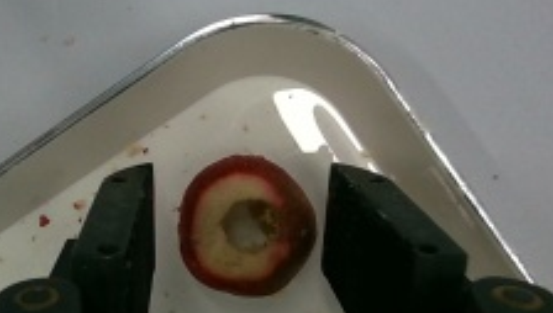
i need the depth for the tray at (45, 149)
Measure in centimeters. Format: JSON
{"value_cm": 11.0}
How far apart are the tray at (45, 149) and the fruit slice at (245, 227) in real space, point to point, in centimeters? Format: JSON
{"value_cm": 4.6}
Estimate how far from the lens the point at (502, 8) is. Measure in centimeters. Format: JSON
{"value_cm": 13.3}
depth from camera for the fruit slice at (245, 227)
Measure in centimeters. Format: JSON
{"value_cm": 10.8}
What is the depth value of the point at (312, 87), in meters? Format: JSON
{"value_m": 0.126}
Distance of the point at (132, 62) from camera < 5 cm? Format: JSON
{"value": false}
